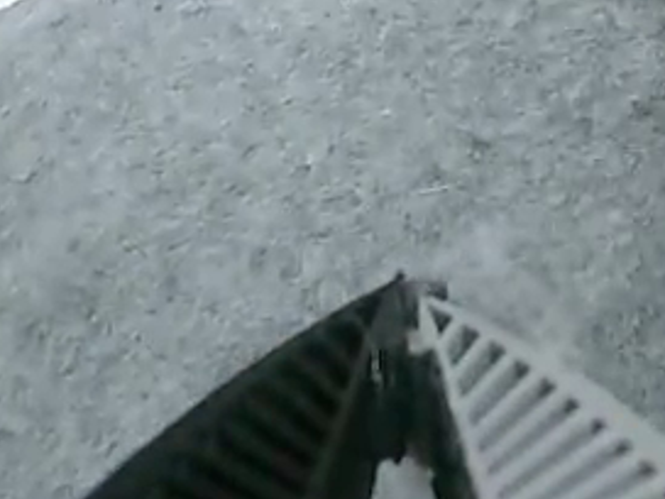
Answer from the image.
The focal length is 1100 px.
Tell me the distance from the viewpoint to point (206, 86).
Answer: Maybe 0.342 m.
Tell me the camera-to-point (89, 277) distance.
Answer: Around 0.307 m.
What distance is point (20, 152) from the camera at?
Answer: The depth is 0.362 m.
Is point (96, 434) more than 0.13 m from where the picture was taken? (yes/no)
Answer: Yes.
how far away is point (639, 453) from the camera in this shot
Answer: Close to 0.100 m.
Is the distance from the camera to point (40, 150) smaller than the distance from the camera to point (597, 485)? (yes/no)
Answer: No.
